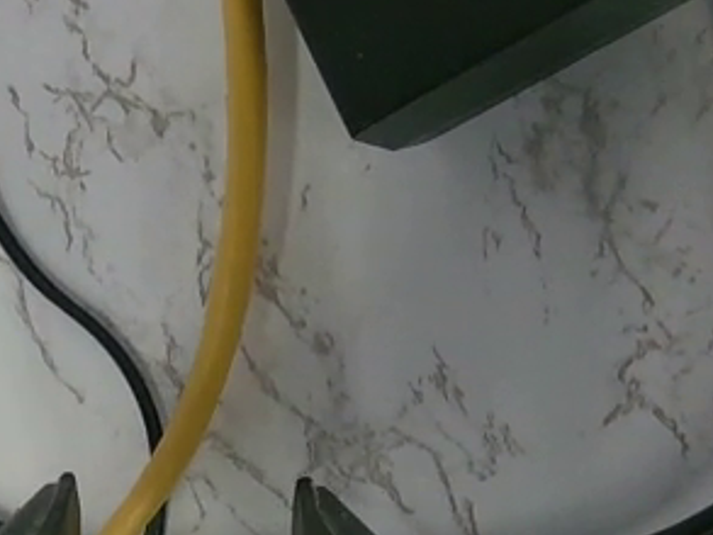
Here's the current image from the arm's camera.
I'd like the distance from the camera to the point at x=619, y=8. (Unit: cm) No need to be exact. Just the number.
11
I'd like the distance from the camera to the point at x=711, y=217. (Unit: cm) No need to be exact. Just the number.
14
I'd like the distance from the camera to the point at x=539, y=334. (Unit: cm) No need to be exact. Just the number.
14
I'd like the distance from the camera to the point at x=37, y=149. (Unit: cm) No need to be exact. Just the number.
17
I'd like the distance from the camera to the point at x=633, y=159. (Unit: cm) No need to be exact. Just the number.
14
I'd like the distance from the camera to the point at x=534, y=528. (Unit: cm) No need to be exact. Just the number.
15
